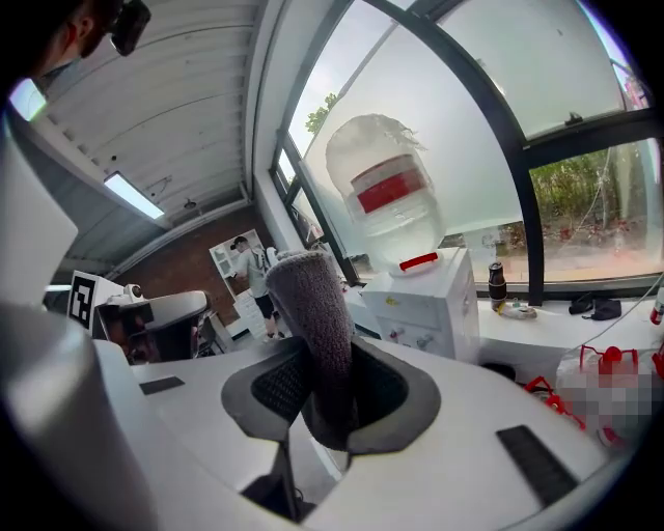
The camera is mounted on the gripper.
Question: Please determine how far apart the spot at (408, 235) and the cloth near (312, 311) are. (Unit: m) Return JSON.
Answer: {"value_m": 0.374}

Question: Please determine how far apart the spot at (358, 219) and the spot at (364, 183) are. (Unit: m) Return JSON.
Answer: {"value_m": 0.114}

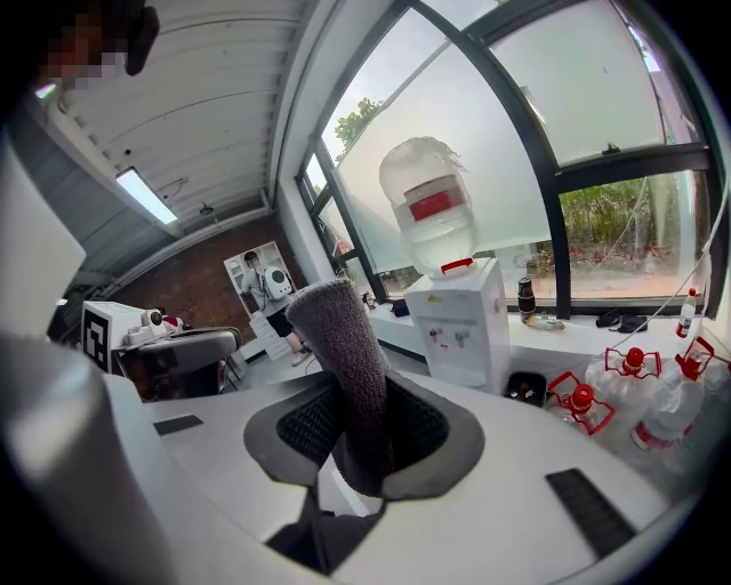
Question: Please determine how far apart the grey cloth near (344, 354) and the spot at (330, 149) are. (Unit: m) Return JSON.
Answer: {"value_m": 2.249}

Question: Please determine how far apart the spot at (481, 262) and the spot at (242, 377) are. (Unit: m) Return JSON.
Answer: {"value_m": 3.604}

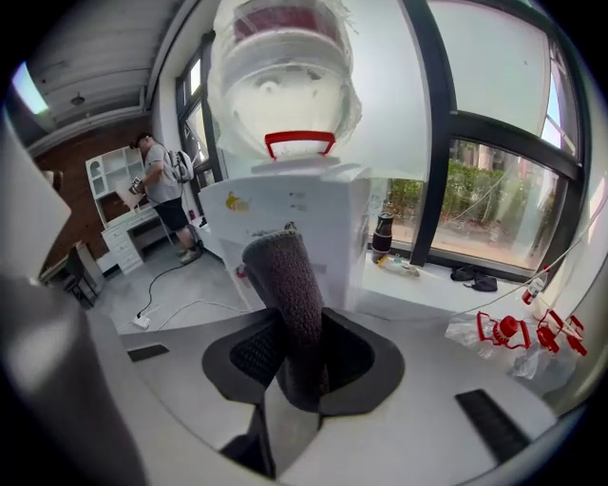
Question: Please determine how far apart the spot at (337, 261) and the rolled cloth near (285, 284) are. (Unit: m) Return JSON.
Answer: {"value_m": 0.092}

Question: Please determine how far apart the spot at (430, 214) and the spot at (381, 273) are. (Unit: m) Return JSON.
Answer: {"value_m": 0.348}

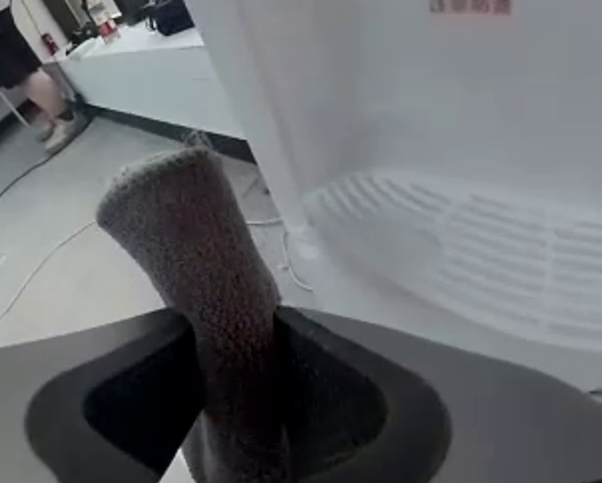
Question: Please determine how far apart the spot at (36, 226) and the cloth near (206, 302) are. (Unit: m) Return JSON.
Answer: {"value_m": 1.308}

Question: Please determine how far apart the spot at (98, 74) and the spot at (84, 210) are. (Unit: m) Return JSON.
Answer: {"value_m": 0.561}

